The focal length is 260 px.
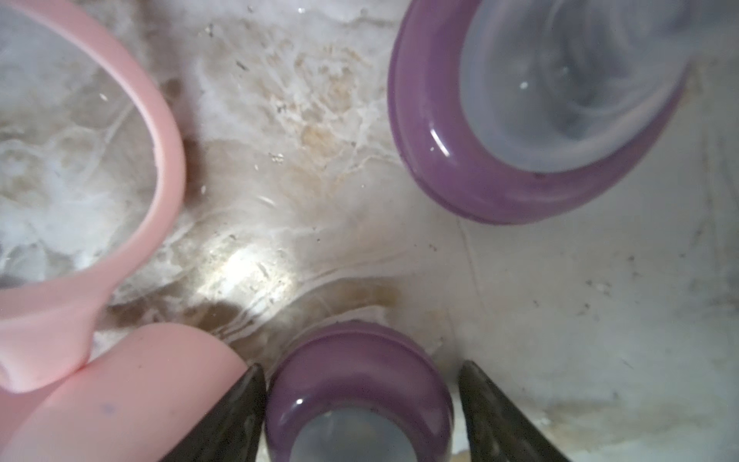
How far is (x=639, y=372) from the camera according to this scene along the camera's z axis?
0.091m

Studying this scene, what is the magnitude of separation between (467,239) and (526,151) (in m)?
0.035

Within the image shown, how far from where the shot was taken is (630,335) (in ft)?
0.291

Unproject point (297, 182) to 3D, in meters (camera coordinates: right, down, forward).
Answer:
(-0.022, -0.014, 0.085)

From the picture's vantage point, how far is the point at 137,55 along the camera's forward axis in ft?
0.260

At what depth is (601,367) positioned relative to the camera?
0.302 ft

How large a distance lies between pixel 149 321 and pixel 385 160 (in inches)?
4.23

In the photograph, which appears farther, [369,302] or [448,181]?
[369,302]

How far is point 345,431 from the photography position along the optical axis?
0.237ft

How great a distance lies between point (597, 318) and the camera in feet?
0.289

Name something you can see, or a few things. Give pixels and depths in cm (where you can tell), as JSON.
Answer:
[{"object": "purple teat collar", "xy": [360, 353], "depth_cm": 7.8}, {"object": "pink dome cap", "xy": [132, 391], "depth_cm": 7.5}, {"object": "loose handle ring", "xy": [167, 131]}]

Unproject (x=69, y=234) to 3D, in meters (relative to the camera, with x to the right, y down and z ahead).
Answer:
(-0.108, 0.002, 0.095)

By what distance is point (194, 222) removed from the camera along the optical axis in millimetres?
90

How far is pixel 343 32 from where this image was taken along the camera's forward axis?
7.4 centimetres

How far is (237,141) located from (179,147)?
0.016m

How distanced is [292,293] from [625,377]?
0.403 feet
